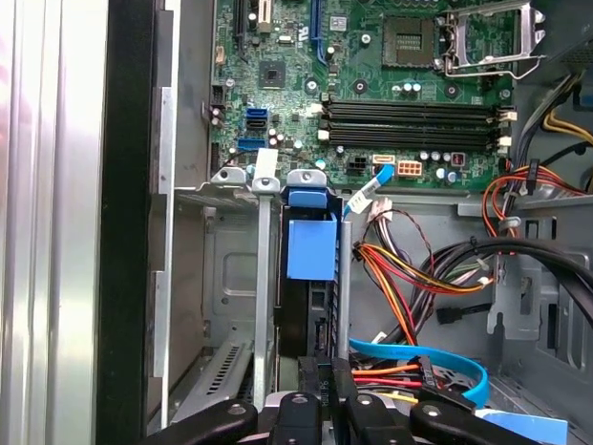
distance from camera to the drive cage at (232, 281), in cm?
32.3
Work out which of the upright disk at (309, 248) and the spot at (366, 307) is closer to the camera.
upright disk at (309, 248)
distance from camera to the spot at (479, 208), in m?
0.310
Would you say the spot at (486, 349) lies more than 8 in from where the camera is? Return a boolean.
True
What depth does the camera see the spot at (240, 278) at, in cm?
32.3
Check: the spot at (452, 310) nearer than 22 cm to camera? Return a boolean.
False
